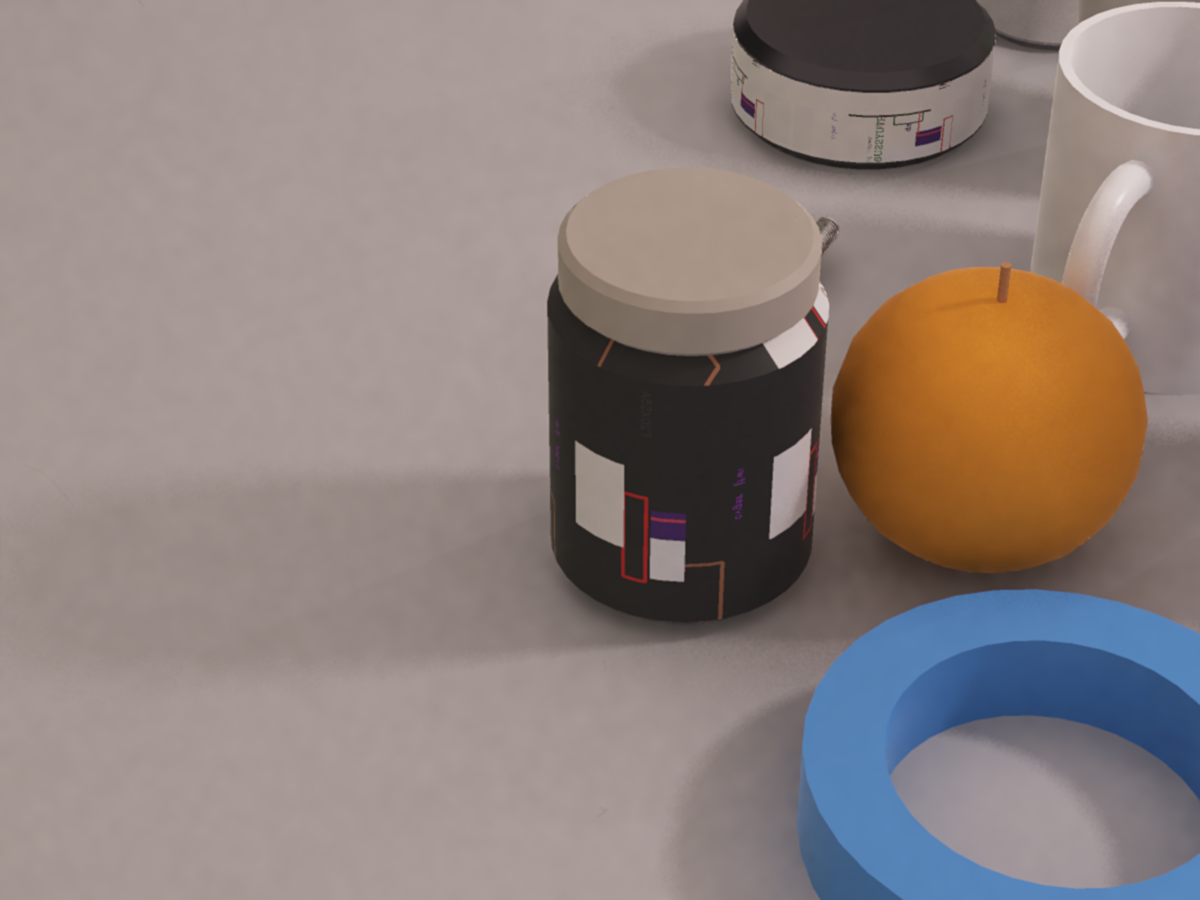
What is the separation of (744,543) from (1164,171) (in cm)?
15.8

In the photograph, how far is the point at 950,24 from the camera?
770 millimetres

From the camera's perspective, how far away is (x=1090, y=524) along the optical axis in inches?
22.89

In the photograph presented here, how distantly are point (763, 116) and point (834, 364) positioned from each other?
121mm

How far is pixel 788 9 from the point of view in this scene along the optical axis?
77.8 centimetres

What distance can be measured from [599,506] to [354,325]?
151mm

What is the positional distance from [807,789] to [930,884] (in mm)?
37

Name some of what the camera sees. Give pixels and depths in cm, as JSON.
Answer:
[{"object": "can", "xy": [862, 77], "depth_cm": 74.5}, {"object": "jar", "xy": [685, 393], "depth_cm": 54.3}]

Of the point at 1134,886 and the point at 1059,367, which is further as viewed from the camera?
the point at 1059,367

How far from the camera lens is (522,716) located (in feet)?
1.865

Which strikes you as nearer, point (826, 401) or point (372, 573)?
point (372, 573)

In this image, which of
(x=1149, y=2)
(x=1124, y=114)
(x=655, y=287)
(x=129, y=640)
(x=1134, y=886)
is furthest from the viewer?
(x=1149, y=2)

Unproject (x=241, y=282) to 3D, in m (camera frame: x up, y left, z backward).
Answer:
(0.050, 0.107, -0.715)

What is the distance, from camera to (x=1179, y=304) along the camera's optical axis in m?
0.652

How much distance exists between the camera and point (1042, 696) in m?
0.565

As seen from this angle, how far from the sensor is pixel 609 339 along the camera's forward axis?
548 millimetres

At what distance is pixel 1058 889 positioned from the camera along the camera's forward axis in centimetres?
49.4

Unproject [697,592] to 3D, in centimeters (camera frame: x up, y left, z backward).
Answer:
(-3.5, -2.4, -58.0)
